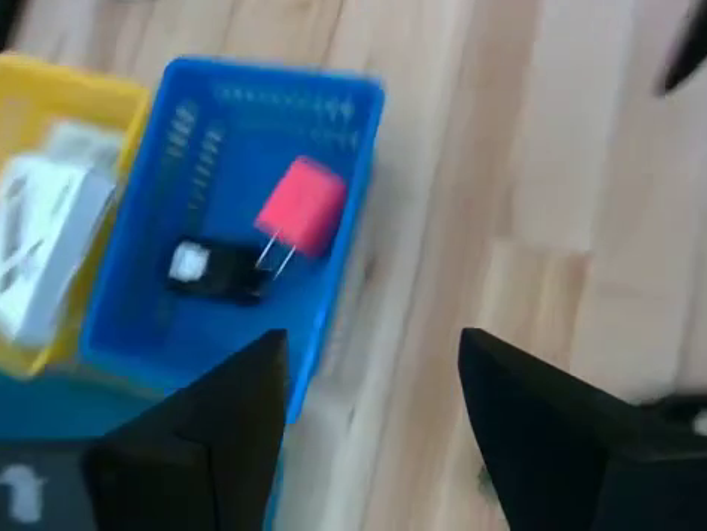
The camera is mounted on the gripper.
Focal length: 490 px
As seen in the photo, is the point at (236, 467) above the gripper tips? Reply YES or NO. NO
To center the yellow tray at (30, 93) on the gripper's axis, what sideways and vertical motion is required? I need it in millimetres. 190 mm left, 56 mm up
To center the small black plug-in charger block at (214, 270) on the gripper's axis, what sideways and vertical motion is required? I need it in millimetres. 69 mm left, 26 mm down
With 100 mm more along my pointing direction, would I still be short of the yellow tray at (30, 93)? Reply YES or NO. YES
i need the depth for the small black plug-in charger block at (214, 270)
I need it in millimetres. approximately 233 mm
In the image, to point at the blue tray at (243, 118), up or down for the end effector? up
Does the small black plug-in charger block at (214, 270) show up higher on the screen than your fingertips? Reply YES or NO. YES
